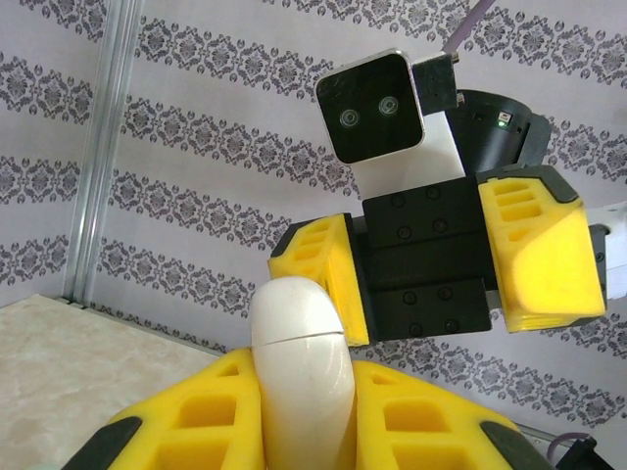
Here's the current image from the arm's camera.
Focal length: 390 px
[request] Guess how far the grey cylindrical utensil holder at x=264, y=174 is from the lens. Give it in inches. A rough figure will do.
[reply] No grey cylindrical utensil holder visible
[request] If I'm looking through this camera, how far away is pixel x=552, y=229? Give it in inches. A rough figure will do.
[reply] Approx. 4 inches
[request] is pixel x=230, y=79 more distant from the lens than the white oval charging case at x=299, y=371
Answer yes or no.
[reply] Yes
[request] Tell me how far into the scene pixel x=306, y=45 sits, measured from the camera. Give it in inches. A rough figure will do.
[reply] Approx. 25 inches
